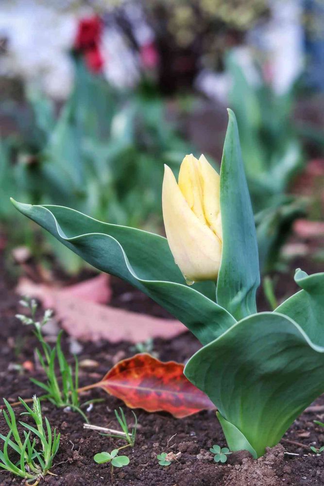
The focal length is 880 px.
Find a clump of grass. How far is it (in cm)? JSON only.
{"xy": [48, 362], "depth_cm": 46.6}
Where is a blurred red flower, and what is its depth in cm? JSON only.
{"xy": [90, 42], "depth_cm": 109.2}
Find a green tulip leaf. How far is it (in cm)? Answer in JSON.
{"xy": [135, 266], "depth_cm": 41.0}
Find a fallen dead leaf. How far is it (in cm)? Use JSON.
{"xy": [99, 316], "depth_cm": 62.1}
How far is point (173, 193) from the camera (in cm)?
37.7
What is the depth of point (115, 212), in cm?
85.3
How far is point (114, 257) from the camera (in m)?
0.381
